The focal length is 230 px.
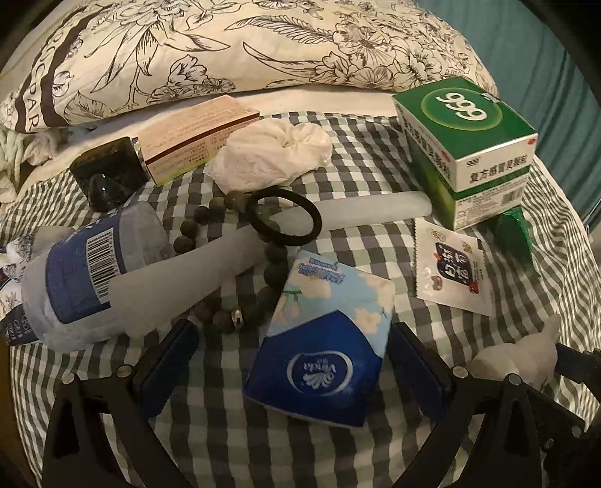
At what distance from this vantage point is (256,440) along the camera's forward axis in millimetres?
78

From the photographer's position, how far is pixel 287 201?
0.490 feet

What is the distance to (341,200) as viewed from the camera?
0.142 m

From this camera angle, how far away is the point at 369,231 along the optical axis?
0.453 ft

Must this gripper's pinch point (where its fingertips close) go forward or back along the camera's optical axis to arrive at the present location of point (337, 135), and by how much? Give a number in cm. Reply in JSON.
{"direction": "forward", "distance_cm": 6.6}

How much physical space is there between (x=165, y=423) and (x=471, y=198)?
0.213 metres

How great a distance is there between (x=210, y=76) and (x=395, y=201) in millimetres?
251

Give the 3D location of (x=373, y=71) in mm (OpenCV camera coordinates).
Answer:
(114, -257, 229)

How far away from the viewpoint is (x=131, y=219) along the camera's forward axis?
0.255ft

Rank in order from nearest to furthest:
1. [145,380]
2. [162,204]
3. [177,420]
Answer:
[145,380] < [177,420] < [162,204]

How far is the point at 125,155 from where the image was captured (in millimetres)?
134

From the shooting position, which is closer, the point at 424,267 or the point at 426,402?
the point at 426,402

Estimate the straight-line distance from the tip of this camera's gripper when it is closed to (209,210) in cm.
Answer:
8.5

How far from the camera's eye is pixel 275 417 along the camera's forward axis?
85 millimetres

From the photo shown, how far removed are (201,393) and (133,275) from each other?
0.061 m

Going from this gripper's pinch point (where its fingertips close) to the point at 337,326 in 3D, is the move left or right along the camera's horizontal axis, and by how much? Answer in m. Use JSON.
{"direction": "right", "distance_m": 0.019}

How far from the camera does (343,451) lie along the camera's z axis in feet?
0.245

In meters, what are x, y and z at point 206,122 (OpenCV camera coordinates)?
(-0.071, -0.111, 0.159)

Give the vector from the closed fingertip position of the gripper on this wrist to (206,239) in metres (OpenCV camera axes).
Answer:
(-0.052, -0.046, 0.004)

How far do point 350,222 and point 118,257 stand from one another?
12.5 centimetres

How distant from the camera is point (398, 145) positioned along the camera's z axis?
7.54 inches

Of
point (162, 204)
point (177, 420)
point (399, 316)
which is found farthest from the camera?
point (162, 204)

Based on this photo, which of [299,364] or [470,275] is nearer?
[299,364]

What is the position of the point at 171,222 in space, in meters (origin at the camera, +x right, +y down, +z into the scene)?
(-0.082, -0.023, 0.140)

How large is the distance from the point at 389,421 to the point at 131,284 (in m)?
0.127

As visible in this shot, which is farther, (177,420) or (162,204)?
(162,204)

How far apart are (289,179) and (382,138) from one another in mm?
125
